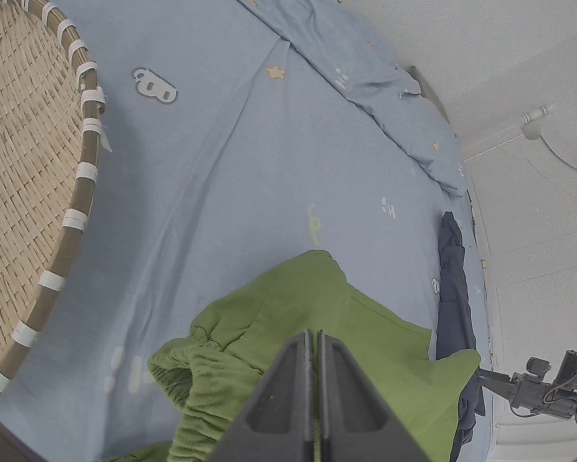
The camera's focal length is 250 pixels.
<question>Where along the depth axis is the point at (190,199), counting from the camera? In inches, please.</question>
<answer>8.2 in</answer>
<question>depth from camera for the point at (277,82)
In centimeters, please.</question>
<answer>32.7 cm</answer>
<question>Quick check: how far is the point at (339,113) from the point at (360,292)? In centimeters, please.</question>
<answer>31.5 cm</answer>
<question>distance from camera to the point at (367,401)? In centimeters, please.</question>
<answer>5.9 cm</answer>
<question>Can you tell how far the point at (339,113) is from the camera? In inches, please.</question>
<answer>16.4 in</answer>
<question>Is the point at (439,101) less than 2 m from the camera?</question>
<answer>yes</answer>
